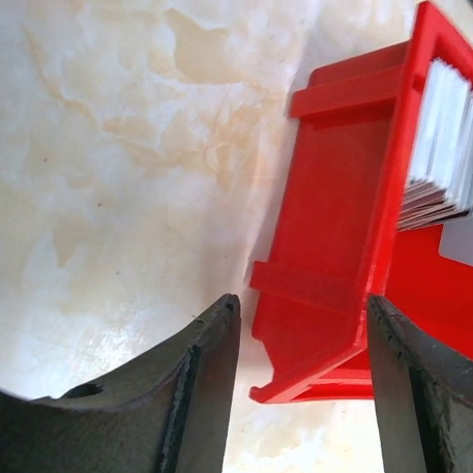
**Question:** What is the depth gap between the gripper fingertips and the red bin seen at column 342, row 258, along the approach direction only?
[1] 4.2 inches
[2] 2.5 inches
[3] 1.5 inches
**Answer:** [3]

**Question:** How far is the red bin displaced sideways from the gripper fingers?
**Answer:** 0.7 inches to the right

